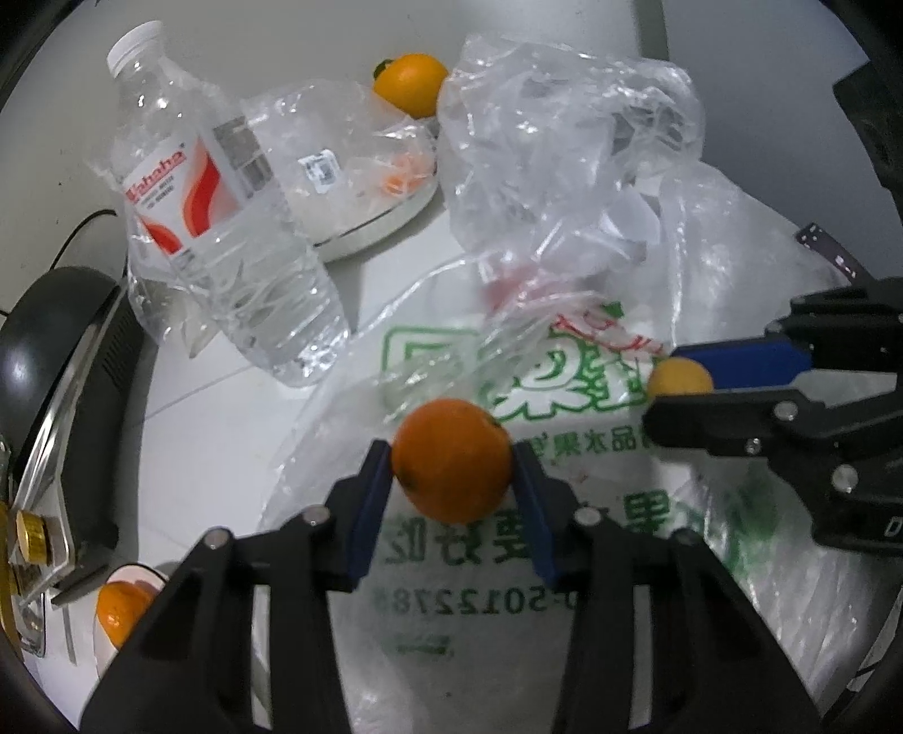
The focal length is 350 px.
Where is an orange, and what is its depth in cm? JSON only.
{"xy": [450, 449], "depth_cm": 10.2}
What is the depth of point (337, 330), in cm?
19.3
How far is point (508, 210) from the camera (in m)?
0.139
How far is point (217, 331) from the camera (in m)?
0.266
